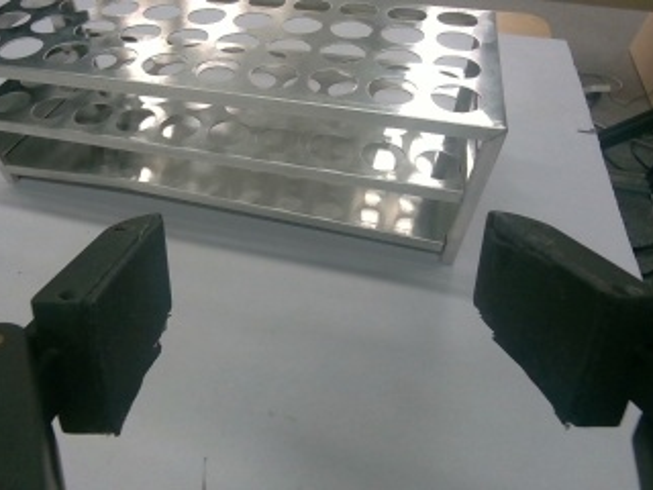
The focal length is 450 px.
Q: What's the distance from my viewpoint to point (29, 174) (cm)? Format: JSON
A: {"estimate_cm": 22.8}
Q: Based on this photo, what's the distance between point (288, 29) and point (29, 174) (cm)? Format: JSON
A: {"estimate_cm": 15.9}
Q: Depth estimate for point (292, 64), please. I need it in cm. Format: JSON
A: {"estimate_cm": 18.0}
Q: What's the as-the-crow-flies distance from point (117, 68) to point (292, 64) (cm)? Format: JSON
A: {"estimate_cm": 7.3}
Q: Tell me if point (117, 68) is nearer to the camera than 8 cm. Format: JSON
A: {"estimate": false}
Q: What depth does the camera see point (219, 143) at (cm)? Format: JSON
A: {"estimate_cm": 19.0}
